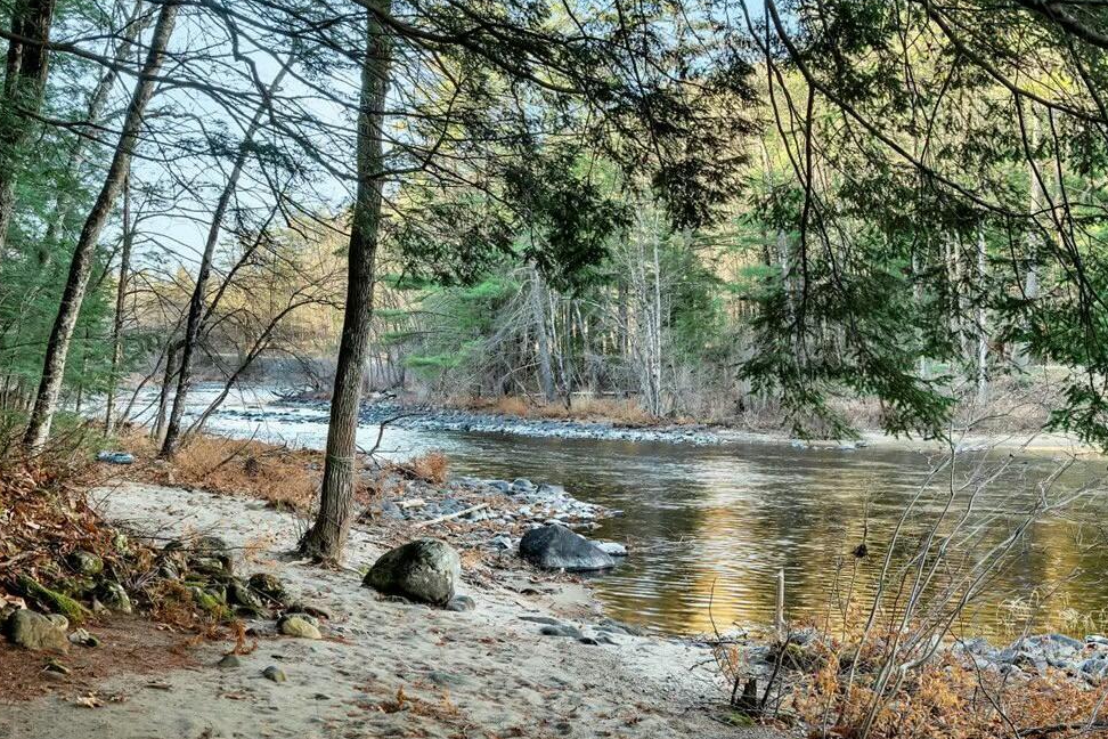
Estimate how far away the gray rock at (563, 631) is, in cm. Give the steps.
Opposite edges: (539, 628), (580, 632)
Actual size ~ 38.7 cm
Apparent size = sqrt((580 - 539)**2 + (632 - 628)**2) = 41 px
Focal length ~ 870 px
Depth = focal length * actual size / apparent size = 870 * 38.7 / 41 = 821.2 cm
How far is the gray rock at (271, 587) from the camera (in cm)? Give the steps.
Opposite edges: (248, 578), (290, 599)
Actual size ~ 38.8 cm
Apparent size = sqrt((290 - 248)**2 + (599 - 578)**2) = 47 px
Depth = focal length * actual size / apparent size = 870 * 38.8 / 47 = 718.2 cm
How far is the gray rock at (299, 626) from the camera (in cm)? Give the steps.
Opposite edges: (277, 627), (320, 631)
Actual size ~ 32.1 cm
Apparent size = sqrt((320 - 277)**2 + (631 - 627)**2) = 43 px
Depth = focal length * actual size / apparent size = 870 * 32.1 / 43 = 649.5 cm
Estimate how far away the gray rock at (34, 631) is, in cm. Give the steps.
Opposite edges: (6, 622), (70, 646)
Actual size ~ 39.5 cm
Apparent size = sqrt((70 - 6)**2 + (646 - 622)**2) = 68 px
Depth = focal length * actual size / apparent size = 870 * 39.5 / 68 = 505.4 cm
